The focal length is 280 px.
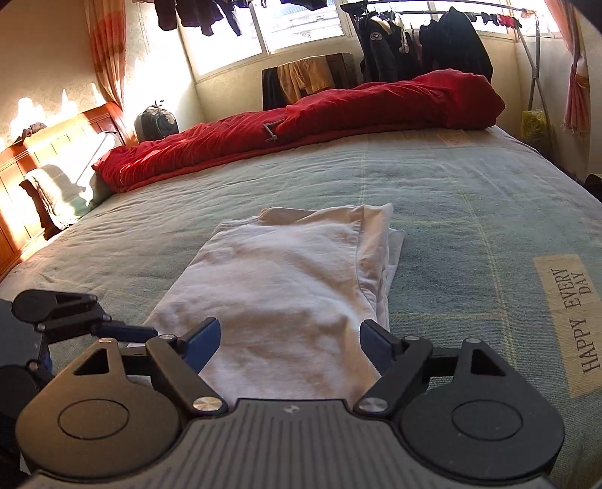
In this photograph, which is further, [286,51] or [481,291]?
[286,51]

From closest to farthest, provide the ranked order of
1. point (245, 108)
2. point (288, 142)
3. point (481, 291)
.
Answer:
point (481, 291) → point (288, 142) → point (245, 108)

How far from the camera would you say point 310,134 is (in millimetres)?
816

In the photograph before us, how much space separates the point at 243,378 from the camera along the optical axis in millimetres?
187

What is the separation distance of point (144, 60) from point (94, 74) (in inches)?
23.97

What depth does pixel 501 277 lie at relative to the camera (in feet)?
0.702

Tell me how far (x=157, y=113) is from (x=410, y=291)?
2235 mm

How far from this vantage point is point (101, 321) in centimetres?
19.5

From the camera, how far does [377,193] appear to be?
406mm

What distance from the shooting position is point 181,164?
100.5 centimetres

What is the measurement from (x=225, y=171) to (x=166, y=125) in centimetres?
147.6

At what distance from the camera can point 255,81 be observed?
2.197 m

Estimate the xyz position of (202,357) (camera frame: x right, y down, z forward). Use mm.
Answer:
(-39, 44, 114)

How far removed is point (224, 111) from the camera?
2.446 m

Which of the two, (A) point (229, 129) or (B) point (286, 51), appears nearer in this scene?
(A) point (229, 129)

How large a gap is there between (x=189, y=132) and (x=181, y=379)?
1460 mm

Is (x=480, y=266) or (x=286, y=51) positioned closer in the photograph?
(x=480, y=266)

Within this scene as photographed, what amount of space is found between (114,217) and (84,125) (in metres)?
1.047

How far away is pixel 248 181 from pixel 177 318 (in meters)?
0.458

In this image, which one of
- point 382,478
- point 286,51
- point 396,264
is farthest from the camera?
point 286,51

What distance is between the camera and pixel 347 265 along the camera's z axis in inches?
9.73

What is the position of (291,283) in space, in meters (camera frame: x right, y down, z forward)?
(0.000, 0.023, 0.248)

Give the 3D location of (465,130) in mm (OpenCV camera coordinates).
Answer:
(514, -375, 647)
